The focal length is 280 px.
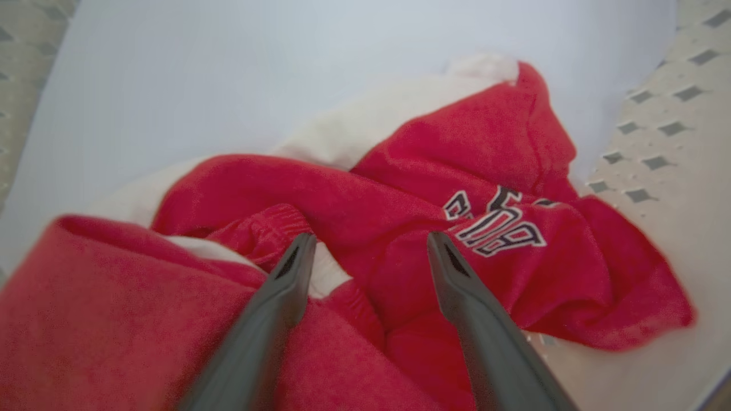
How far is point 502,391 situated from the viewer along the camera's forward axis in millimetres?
55

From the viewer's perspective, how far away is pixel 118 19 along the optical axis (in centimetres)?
9.6

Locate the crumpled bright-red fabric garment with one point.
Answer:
[400,189]

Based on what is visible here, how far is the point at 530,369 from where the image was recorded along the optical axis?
2.19 inches

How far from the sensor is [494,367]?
2.32 inches
